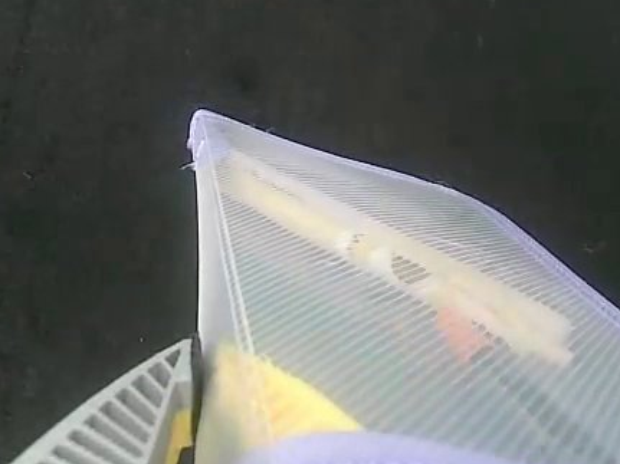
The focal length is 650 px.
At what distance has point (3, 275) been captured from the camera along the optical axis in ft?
0.815

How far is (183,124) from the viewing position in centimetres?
26.5

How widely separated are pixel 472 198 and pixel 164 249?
5.27 inches

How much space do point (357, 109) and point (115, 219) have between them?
0.110 meters

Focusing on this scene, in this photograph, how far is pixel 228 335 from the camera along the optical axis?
14.6 centimetres

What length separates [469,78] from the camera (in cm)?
29.0

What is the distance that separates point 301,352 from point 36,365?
12.7 cm

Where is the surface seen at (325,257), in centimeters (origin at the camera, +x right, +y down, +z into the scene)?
(0.5, 0.9, 22.4)

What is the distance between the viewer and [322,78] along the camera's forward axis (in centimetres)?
27.7

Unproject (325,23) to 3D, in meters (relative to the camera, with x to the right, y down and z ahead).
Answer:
(0.006, -0.087, 0.277)

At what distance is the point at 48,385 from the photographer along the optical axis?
0.825ft

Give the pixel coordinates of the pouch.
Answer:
[432,333]

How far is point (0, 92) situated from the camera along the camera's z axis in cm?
25.0

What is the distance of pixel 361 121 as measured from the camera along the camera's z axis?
280 millimetres

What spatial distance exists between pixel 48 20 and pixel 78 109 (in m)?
0.036
